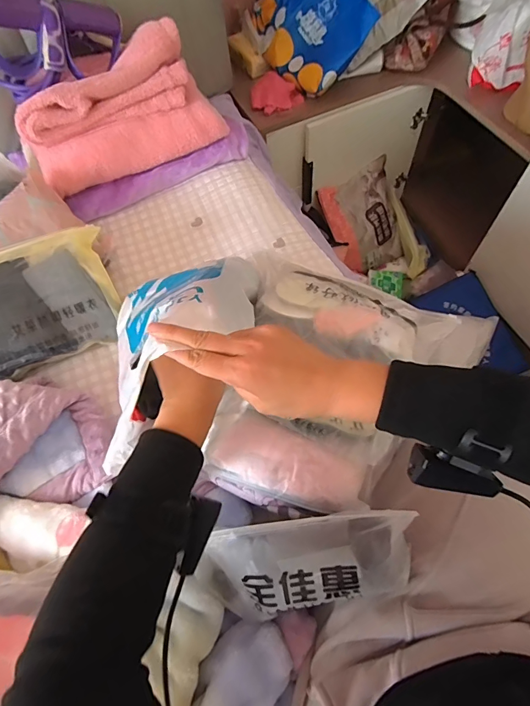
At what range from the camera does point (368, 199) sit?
124.3 cm

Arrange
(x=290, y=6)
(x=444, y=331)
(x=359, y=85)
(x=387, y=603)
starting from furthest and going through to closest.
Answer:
1. (x=359, y=85)
2. (x=290, y=6)
3. (x=444, y=331)
4. (x=387, y=603)

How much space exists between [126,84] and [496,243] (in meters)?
0.994

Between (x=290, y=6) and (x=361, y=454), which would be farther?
(x=290, y=6)

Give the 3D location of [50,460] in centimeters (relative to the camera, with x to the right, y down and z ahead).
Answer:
(-29.3, 14.8, 54.0)

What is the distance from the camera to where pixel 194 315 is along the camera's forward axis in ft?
1.282

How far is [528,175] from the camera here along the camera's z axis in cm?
94.5

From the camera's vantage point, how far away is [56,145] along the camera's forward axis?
0.710 meters

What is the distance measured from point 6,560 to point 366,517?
18.09 inches

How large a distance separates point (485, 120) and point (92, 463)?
117.4 centimetres

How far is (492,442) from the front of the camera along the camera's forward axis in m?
0.291

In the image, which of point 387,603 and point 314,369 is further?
point 387,603

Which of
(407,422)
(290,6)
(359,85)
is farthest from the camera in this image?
(359,85)

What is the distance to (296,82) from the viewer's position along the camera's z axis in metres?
1.037

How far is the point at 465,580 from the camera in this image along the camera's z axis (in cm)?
42.9

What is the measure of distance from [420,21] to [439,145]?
0.360 meters

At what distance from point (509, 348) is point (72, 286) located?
117.0 cm

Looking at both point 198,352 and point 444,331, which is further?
point 444,331

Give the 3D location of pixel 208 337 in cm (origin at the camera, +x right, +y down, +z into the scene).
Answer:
(-4.7, -1.3, 33.1)

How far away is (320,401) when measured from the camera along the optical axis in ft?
1.045

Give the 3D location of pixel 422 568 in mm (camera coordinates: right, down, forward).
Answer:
(170, 233, 426)

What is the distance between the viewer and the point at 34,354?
60.1cm

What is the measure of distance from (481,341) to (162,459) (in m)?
1.018
